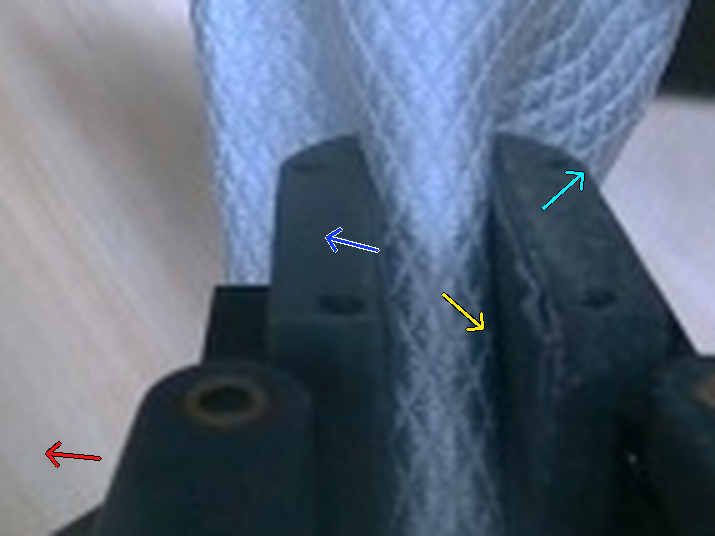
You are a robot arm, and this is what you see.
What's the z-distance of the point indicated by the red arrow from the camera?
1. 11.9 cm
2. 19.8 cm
2. 19.8 cm
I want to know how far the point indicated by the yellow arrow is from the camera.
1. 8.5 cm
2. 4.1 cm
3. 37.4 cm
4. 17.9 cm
1. 8.5 cm
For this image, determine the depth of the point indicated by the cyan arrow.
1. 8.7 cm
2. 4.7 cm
1. 8.7 cm
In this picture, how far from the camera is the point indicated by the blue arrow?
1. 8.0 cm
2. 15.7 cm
1. 8.0 cm
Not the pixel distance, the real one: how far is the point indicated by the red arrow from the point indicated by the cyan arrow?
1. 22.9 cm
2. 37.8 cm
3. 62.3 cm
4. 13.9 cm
4. 13.9 cm
